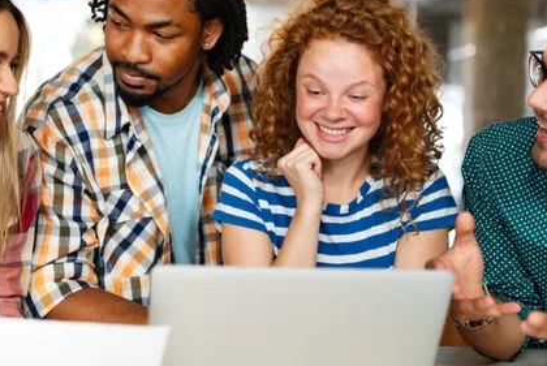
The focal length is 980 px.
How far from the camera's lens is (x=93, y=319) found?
6.68ft

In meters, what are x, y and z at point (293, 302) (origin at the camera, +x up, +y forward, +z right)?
(-0.15, 1.21, 0.02)

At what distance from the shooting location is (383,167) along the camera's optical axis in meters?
2.15

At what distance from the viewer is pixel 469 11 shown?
605 centimetres

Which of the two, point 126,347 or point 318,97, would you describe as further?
point 318,97

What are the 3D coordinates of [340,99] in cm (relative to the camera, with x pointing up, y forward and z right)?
(17, 203, 14)

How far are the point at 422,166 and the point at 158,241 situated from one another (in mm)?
649

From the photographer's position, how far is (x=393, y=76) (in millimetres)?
2076

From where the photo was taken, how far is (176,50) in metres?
2.28

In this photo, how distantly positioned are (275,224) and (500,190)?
1.61 feet

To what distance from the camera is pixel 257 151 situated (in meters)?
2.22

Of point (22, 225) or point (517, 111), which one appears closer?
point (22, 225)

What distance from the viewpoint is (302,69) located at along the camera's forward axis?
2.07m

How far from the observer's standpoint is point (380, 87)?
2066mm

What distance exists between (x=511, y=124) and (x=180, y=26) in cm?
80

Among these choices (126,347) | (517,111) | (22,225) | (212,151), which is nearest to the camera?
(126,347)

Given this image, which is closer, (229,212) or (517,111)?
(229,212)

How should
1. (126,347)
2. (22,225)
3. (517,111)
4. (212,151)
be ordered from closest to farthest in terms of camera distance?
1. (126,347)
2. (22,225)
3. (212,151)
4. (517,111)

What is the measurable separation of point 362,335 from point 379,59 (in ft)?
3.05

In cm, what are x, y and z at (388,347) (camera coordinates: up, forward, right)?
(-21, 127, 15)

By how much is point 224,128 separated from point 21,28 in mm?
638

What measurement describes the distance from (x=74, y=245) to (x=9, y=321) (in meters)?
1.01

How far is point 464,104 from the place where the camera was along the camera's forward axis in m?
6.12
